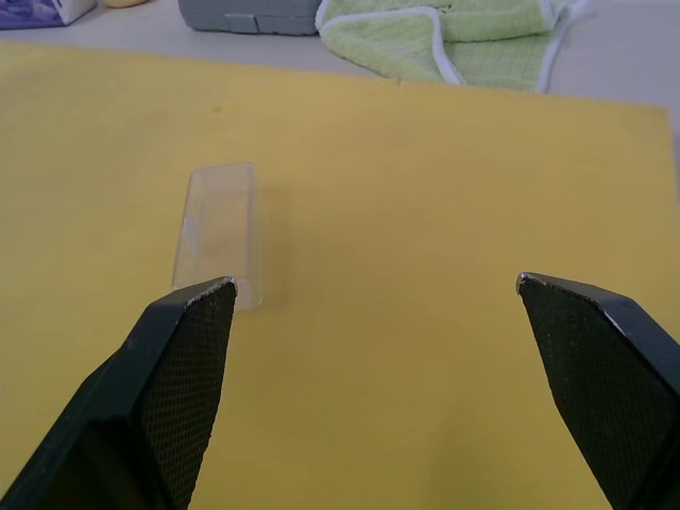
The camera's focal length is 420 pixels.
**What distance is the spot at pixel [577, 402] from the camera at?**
3.1 inches or so.

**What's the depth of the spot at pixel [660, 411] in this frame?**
Maybe 2.3 inches.

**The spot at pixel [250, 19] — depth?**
Its depth is about 18.2 inches.

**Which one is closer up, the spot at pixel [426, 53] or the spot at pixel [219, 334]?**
That would be the spot at pixel [219, 334].

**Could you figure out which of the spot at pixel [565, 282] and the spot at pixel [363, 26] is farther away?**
The spot at pixel [363, 26], by depth.

